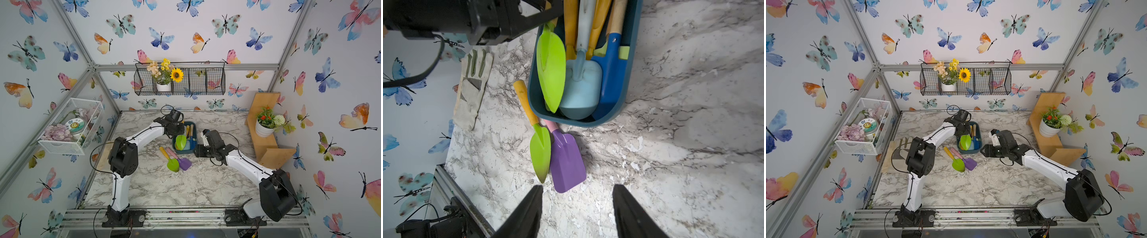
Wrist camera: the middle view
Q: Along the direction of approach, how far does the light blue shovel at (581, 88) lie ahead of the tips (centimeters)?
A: Approximately 13.8 cm
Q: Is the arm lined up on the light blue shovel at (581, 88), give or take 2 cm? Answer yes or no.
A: No
